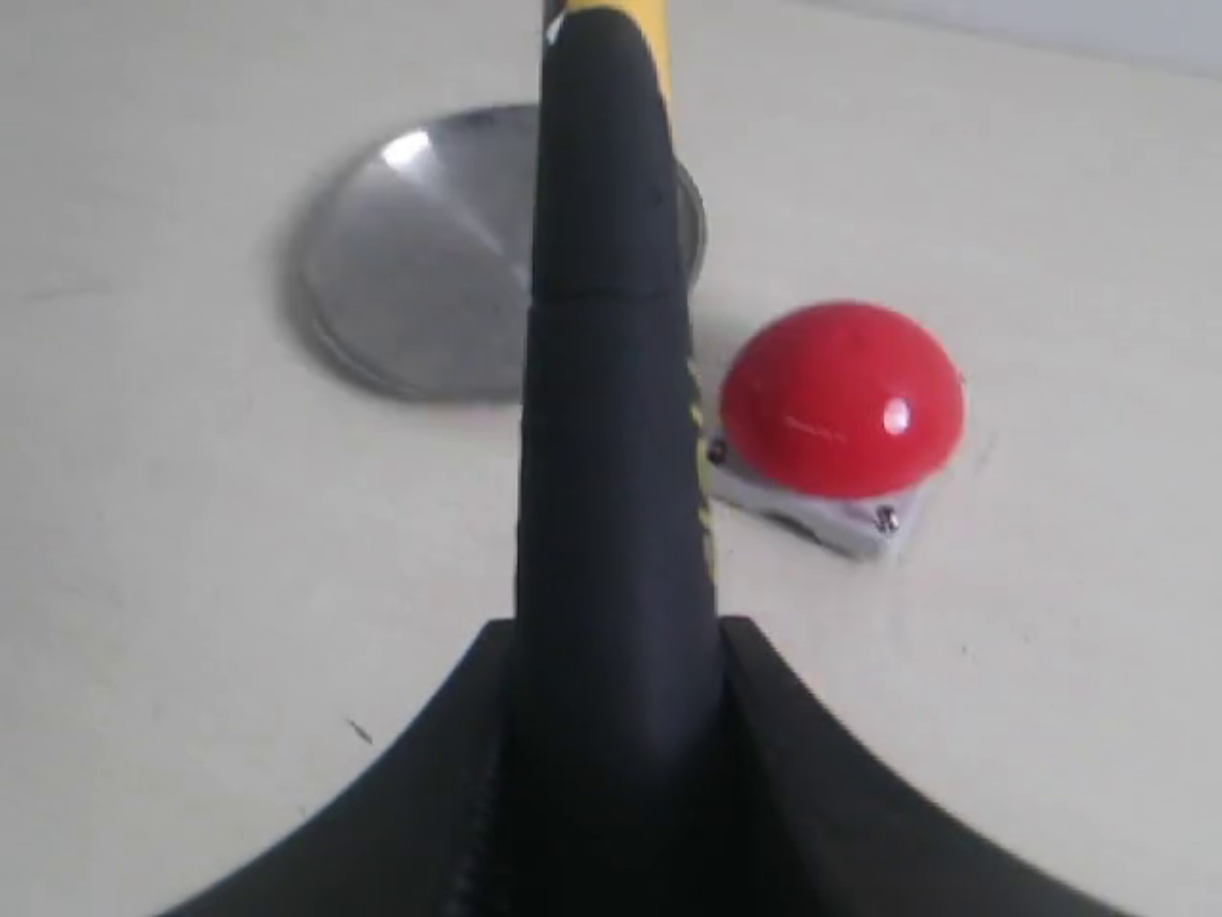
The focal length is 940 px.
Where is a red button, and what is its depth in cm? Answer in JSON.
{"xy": [841, 396], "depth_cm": 34.2}
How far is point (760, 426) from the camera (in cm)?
35.6
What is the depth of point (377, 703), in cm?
36.3
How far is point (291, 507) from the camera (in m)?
0.41
